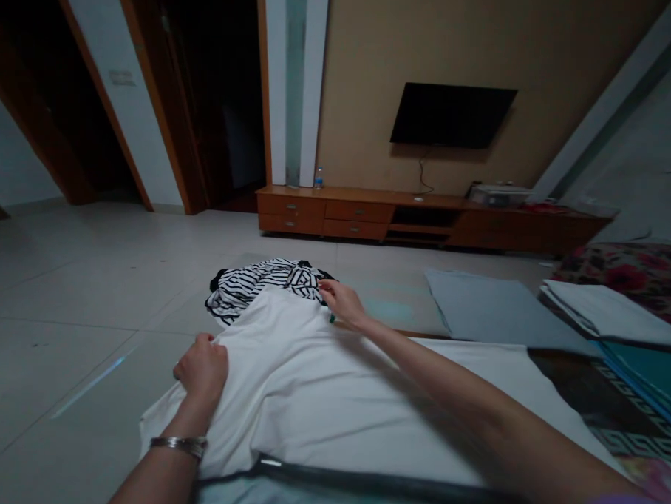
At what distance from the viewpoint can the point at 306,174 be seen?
199.6 cm

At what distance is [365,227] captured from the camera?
1856 millimetres

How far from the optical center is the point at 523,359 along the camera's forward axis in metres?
0.466

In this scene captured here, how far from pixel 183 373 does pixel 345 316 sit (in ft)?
0.926

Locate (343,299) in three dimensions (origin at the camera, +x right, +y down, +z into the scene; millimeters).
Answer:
(14, 117, 422)

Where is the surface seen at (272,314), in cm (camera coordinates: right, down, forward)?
(-13.8, 18.3, 49.0)

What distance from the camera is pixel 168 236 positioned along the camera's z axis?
74.25 inches

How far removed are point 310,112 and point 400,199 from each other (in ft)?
3.418

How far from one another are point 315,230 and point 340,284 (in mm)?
1505

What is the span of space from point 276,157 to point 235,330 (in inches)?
75.20

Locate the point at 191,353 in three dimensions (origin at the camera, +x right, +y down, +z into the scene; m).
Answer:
(-0.233, 0.216, 0.344)

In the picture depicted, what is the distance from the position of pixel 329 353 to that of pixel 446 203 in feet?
6.640

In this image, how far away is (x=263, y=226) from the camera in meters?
1.967

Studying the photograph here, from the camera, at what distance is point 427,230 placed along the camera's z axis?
2.021 meters

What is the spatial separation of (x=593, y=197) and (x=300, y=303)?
8.299ft

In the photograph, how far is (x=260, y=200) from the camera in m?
1.784

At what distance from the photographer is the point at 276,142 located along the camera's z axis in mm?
1834

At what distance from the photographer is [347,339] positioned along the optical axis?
0.454 meters

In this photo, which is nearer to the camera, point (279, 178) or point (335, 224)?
point (335, 224)

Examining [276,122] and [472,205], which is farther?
[472,205]
